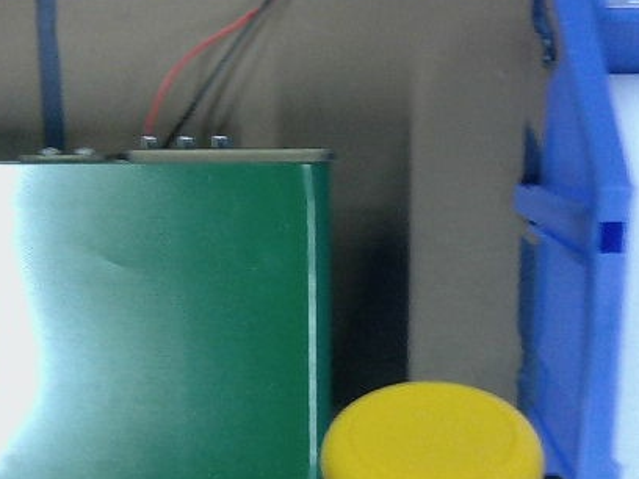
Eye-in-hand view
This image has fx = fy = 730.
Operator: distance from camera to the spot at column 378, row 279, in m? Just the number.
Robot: 0.376
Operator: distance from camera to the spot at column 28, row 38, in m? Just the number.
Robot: 0.369
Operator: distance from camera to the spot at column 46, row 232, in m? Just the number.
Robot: 0.311
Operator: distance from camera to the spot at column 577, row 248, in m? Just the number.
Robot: 0.255
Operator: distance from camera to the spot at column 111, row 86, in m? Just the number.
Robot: 0.370
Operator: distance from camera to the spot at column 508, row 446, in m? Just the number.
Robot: 0.134
